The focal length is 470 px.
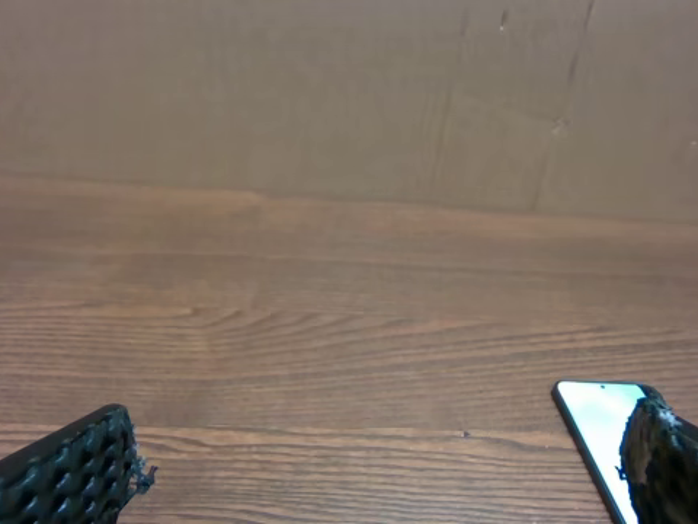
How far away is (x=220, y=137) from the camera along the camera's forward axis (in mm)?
570

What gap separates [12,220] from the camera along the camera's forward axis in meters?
0.497

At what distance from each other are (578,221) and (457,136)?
20.6 centimetres

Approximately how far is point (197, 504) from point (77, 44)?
19.54 inches

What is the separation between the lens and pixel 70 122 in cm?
55.6

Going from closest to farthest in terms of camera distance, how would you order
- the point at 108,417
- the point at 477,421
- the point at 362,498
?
the point at 108,417, the point at 362,498, the point at 477,421

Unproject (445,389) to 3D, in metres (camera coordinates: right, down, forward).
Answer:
(0.071, 0.093, 0.344)

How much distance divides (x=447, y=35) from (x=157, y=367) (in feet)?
1.478

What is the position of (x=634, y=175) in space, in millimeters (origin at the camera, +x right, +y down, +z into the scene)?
(381, -115, 613)

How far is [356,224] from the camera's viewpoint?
55.8cm

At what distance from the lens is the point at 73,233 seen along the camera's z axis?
48.5cm

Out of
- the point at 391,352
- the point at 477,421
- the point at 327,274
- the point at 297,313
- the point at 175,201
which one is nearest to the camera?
the point at 477,421

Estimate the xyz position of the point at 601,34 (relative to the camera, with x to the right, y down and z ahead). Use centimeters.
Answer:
(29.0, -26.2, 52.9)

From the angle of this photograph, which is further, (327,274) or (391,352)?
(327,274)

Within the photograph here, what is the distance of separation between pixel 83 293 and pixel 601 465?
412 mm

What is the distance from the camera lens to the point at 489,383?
13.87 inches

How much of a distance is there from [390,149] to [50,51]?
39.1cm

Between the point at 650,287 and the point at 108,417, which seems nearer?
the point at 108,417

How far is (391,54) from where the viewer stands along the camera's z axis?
1.748 ft

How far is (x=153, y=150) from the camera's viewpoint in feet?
1.887

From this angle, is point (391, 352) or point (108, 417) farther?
point (391, 352)

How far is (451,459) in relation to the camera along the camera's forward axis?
11.52 inches

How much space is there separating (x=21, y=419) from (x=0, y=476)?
11.06 inches
